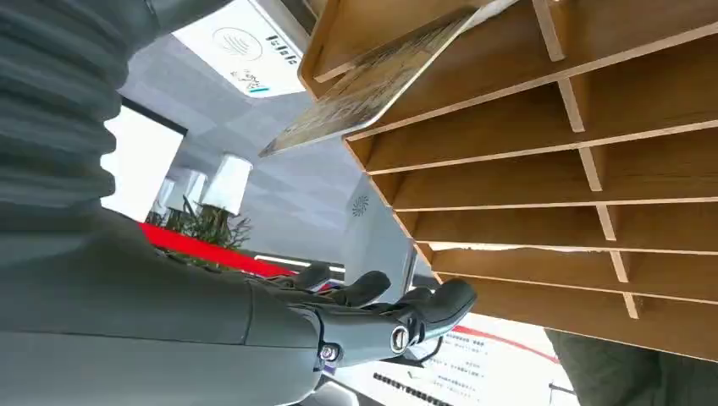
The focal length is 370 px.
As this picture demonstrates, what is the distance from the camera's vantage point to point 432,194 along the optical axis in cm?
18.3

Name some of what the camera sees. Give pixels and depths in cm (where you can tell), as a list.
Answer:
- card (373, 85)
- rack (542, 178): 14.3 cm

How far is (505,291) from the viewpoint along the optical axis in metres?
0.211

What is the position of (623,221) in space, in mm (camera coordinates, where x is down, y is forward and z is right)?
(6, 137, 100)

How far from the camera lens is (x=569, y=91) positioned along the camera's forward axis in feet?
0.349

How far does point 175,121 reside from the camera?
2.569 meters

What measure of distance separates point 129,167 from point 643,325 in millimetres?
2957

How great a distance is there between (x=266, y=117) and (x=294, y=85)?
6.594 feet

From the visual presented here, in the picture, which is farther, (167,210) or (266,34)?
(167,210)

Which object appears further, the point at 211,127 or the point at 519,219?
the point at 211,127

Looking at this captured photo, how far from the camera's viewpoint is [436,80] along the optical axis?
14.2cm

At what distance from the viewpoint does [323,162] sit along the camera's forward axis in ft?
8.374

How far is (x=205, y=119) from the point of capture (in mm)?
2402

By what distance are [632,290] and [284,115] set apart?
203.9 cm

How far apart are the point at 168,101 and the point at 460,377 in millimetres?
4624

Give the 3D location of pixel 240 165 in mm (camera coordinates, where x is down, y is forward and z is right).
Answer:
(-321, 2943, -961)

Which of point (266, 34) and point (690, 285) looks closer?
point (690, 285)

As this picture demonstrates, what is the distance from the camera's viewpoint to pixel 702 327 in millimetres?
148
